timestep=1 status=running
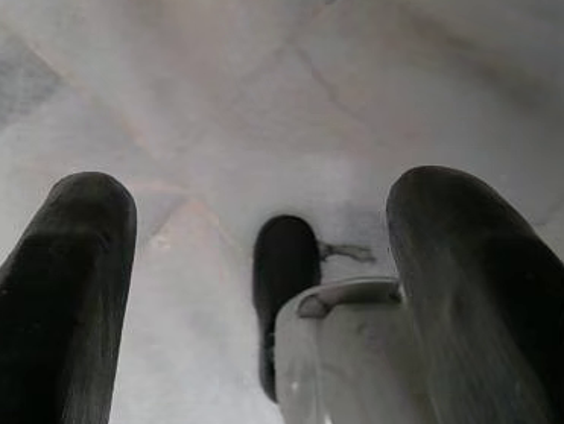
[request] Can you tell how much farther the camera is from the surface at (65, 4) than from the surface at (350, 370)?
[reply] 38.2 centimeters.
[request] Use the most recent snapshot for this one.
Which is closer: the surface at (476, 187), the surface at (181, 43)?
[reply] The surface at (476, 187).
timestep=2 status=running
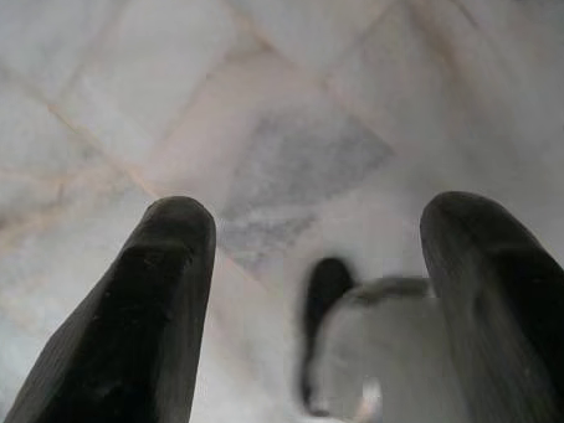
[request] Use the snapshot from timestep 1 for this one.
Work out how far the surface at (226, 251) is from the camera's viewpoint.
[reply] 65.0 centimeters.
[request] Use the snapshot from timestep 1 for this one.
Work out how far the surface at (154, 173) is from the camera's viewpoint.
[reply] 64.0 centimeters.
